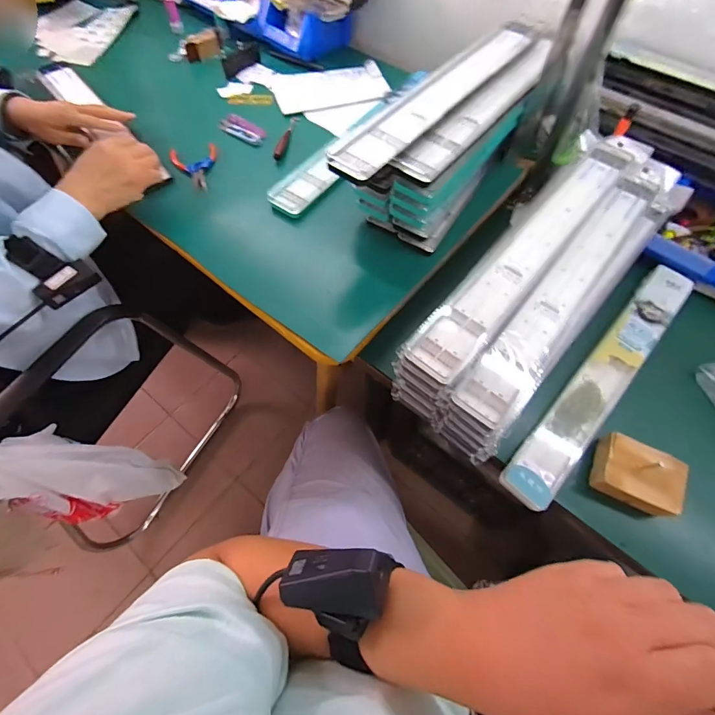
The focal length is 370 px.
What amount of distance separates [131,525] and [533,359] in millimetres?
1184

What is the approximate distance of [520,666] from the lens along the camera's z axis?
19.2 centimetres

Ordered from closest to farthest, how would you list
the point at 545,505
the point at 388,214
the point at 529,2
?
the point at 545,505, the point at 388,214, the point at 529,2

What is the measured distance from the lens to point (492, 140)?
1.764ft

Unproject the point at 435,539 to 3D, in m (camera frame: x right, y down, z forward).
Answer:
(0.228, 0.532, 1.082)

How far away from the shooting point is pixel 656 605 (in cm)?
18.4

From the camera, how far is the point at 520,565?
0.920 meters

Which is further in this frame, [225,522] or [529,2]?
[225,522]

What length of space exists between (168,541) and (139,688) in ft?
3.397

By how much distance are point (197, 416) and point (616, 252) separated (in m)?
1.191

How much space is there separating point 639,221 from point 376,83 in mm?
530

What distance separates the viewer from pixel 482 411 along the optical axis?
0.384m

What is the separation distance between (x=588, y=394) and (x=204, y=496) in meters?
1.029

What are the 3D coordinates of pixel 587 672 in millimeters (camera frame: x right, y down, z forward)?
(109, 150, 177)

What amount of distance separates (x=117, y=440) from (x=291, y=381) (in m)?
0.539

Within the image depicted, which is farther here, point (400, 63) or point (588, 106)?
point (400, 63)

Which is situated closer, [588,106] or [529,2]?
[588,106]

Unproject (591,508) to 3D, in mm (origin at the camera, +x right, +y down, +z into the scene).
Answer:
(278, 179, 440)

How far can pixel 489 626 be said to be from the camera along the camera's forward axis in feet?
0.681

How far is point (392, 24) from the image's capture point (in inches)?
29.30

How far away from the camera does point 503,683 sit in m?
0.193

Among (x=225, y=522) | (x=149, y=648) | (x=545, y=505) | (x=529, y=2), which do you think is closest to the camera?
(x=149, y=648)

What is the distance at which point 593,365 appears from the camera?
515 millimetres
